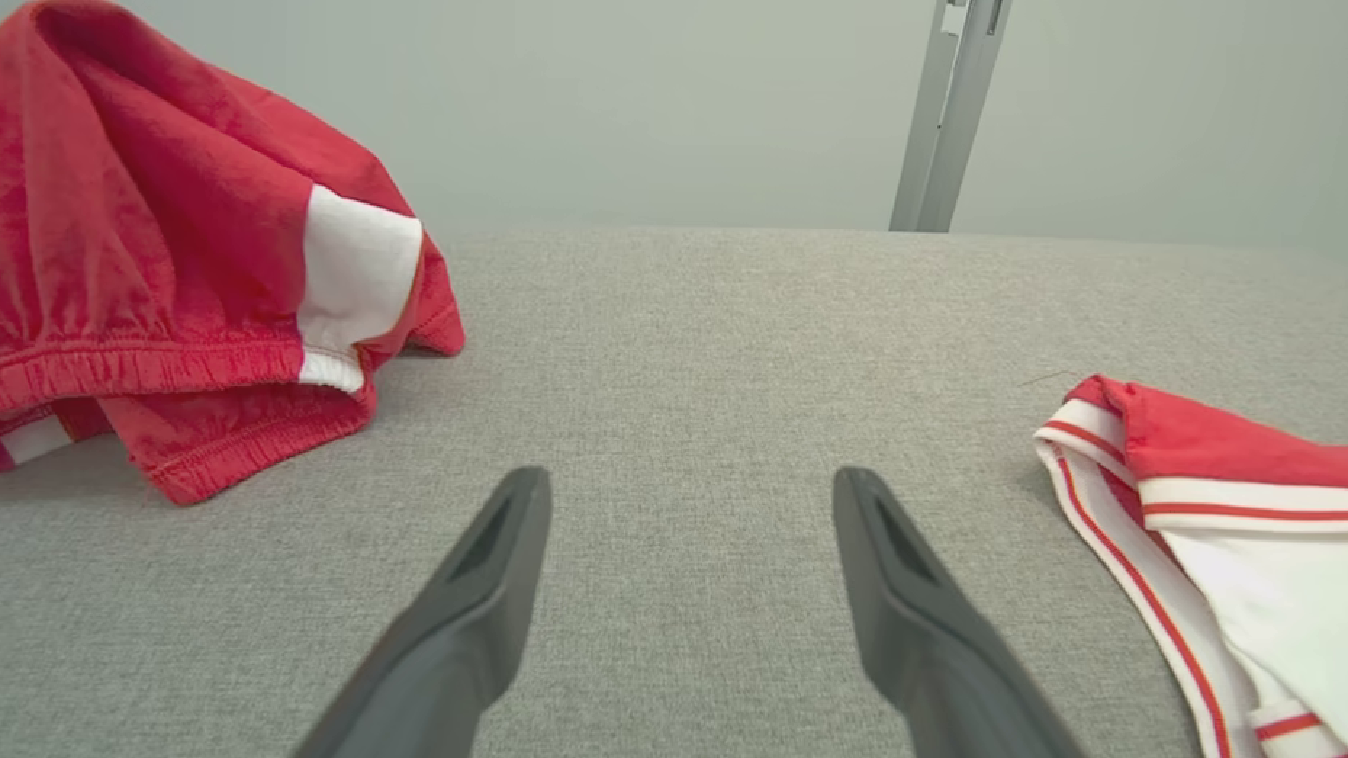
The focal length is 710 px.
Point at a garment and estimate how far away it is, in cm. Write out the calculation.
Location: (187, 265)
Edges: (165, 490), (223, 72)
Size in the image = √((223 - 165)² + (490 - 72)²) = 422 px
True size ≈ 14.2 cm
Depth = focal length × true size / size in the image = 710 × 14.2 / 422 = 23.9 cm
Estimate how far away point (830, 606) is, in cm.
22.5
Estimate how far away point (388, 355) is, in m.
0.280
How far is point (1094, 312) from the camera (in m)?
0.380
